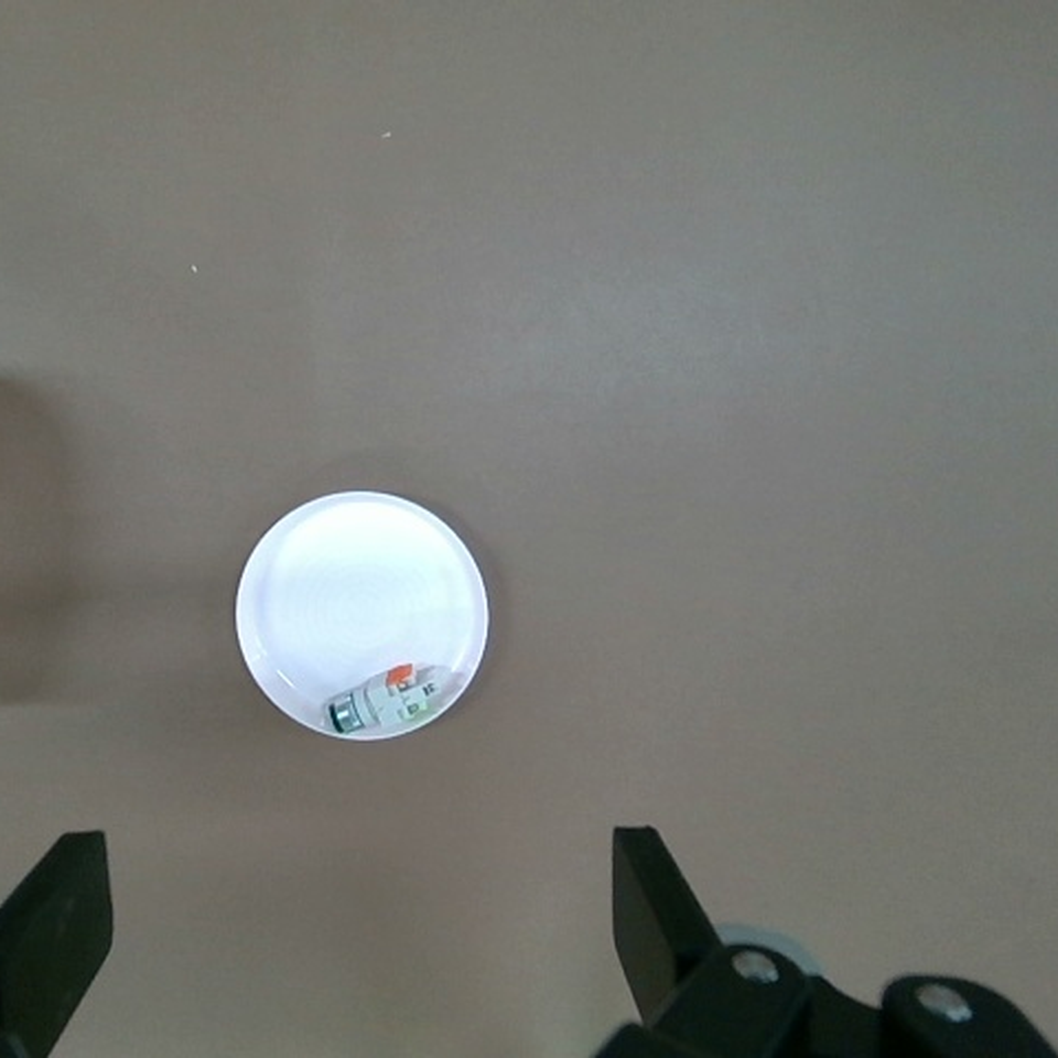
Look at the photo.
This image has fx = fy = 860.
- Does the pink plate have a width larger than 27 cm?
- No
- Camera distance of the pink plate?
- Approx. 63.2 cm
